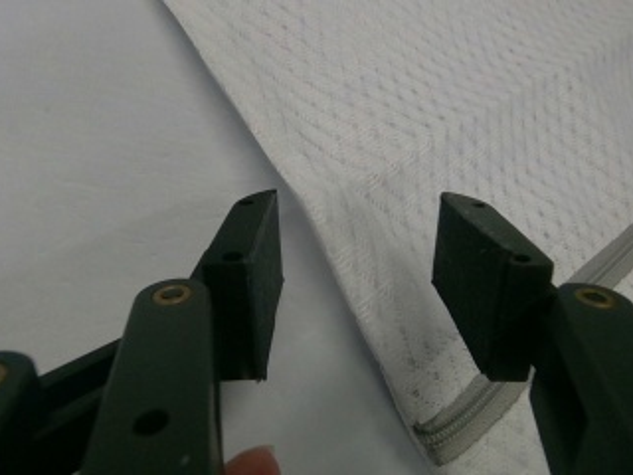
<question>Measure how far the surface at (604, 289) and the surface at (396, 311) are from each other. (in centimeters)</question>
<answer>~5.6 centimeters.</answer>
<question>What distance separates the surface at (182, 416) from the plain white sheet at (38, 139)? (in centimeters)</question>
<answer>~8.8 centimeters.</answer>
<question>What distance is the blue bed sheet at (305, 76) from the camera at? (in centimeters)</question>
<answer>Not in view.</answer>
